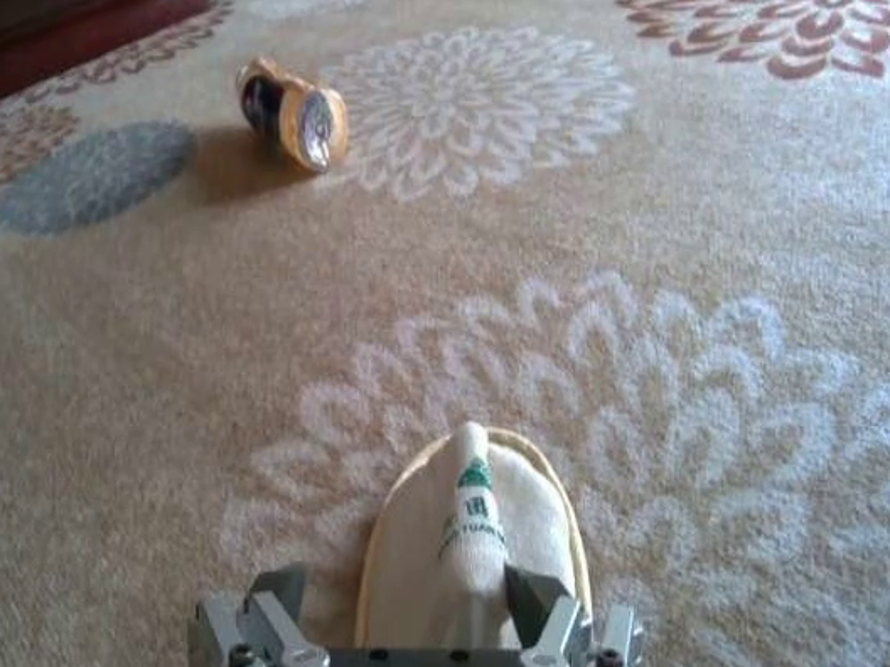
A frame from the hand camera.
the bottle aperture needed:
6.9 centimetres
